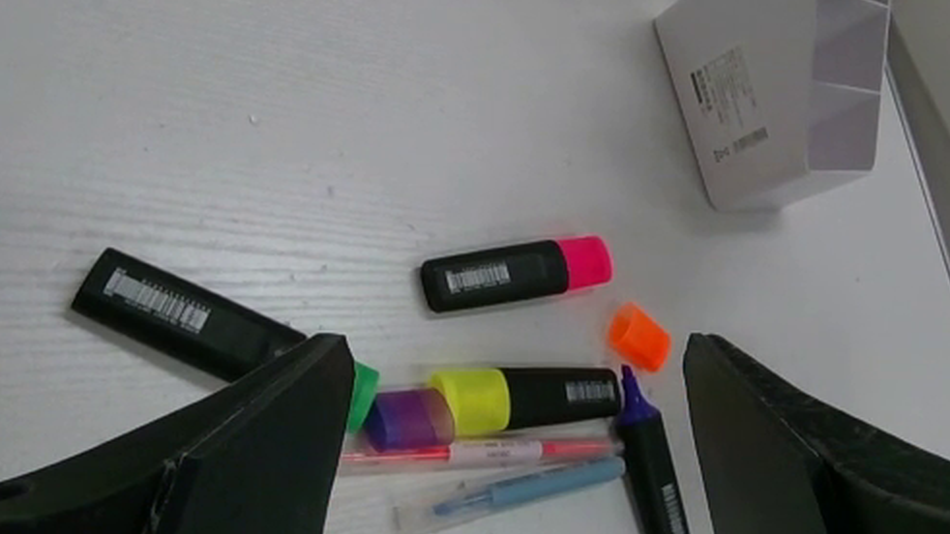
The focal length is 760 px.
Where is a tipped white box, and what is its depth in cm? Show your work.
Pixel: (774, 82)
Edges: (674, 89), (886, 22)
Size in the image = √((886 - 674)² + (89 - 22)²) = 222 px
Actual size ≈ 14.1 cm
Depth = focal length × actual size / size in the image = 760 × 14.1 / 222 = 48.3 cm
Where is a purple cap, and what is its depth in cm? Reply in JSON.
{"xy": [409, 420], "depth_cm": 28.9}
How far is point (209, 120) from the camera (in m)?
0.29
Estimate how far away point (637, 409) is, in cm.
37.4
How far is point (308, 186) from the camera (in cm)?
31.1
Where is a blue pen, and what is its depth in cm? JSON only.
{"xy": [511, 488], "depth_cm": 32.0}
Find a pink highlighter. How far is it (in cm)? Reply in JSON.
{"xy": [511, 273], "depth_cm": 34.8}
